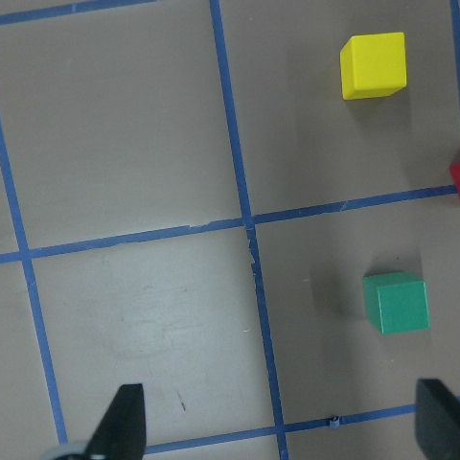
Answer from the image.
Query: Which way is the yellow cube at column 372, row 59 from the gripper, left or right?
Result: Right, as far as I can tell.
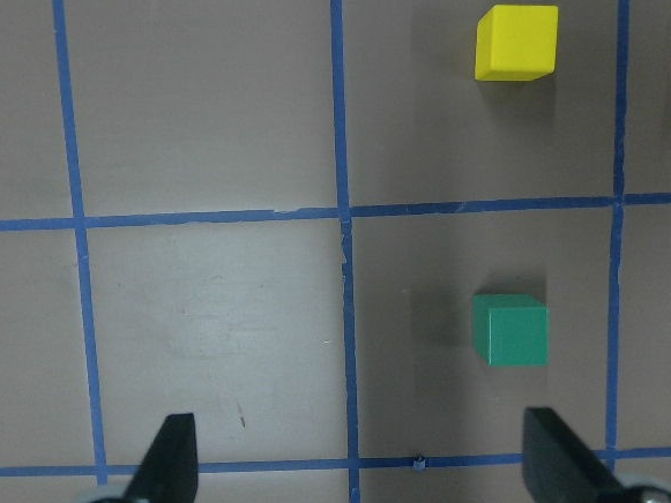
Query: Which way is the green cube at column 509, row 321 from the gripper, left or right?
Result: Right, as far as I can tell.
